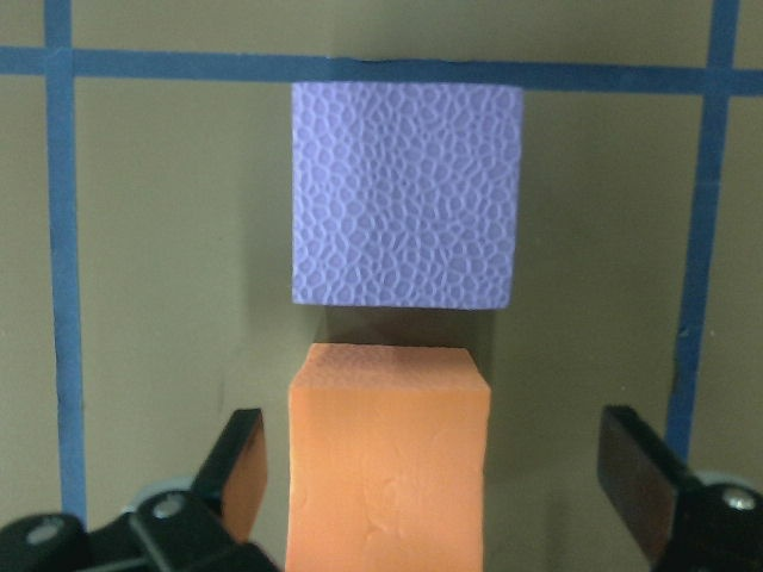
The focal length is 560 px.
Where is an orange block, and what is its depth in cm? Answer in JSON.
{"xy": [388, 422], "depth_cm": 16.1}
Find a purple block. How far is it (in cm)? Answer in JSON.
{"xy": [407, 167], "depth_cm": 14.6}
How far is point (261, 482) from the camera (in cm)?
14.1
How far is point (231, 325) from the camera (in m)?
0.213
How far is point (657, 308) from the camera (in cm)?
21.3
